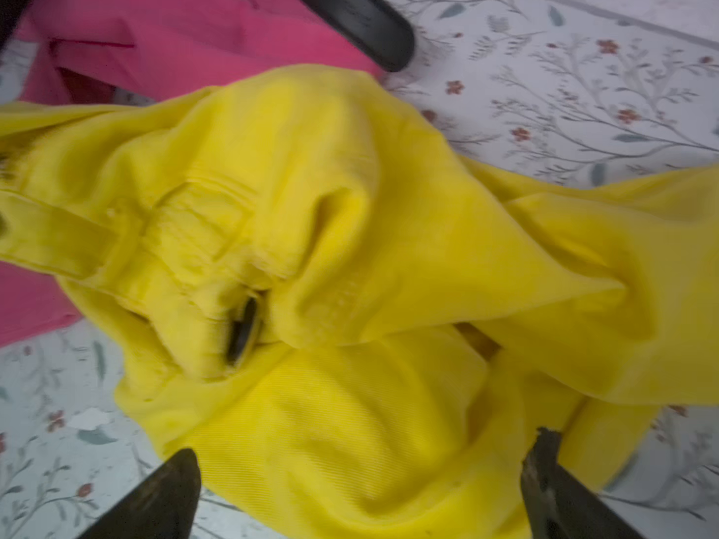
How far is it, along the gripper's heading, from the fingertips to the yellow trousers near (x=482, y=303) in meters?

Around 0.091 meters

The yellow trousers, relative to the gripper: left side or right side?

Right

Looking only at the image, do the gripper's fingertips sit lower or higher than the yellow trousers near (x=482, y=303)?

Lower

